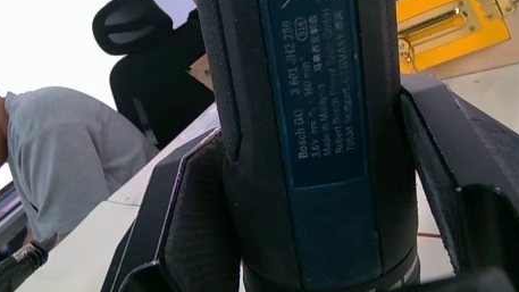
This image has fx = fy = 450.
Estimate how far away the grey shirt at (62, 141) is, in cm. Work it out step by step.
Actual span ≈ 24.9 cm
Endpoints: (15, 184), (104, 105)
Apparent span = √((104 − 15)² + (184 − 105)²) = 119 px
Depth = focal length × actual span ÷ apparent span = 450 × 24.9 ÷ 119 = 94.2 cm
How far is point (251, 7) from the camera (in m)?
0.063
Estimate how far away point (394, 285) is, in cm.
8.1
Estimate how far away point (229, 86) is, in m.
0.068
